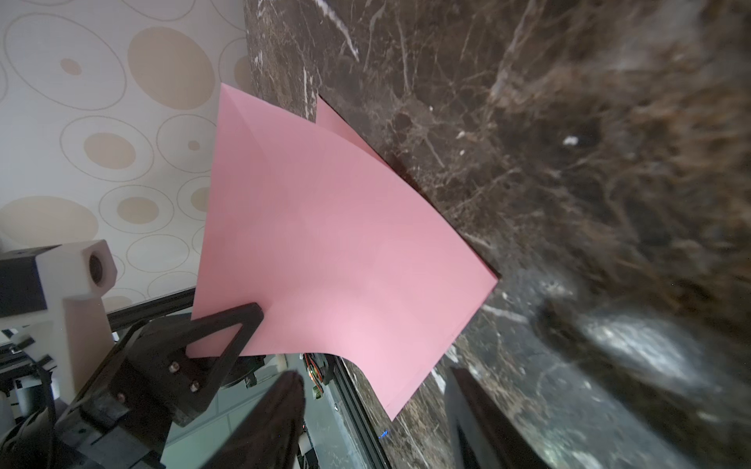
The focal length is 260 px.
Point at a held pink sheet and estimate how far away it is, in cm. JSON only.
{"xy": [324, 243], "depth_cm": 18.5}
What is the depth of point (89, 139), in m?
0.390
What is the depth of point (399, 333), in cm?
17.6
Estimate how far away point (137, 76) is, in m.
0.377
